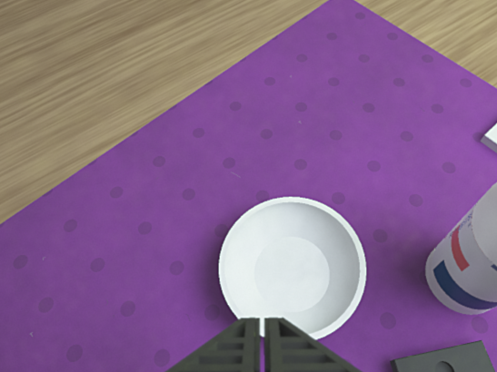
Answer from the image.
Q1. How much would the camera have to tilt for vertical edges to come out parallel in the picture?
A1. 63 deg

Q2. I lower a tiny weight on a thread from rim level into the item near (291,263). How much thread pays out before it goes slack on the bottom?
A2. 0.020 m

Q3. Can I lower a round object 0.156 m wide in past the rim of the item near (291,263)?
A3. No

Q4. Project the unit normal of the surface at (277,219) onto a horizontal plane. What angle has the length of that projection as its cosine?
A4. 42 deg

